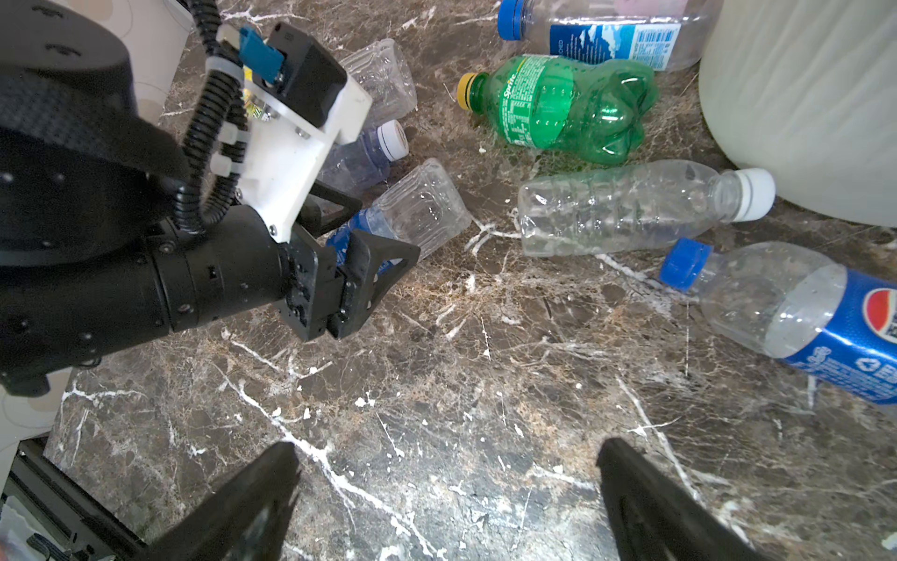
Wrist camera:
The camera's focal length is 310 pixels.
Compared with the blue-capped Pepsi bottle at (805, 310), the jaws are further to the left in the image.
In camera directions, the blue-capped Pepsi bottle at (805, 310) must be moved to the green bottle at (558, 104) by 11 centimeters to the left, 13 centimeters up and 6 centimeters forward.
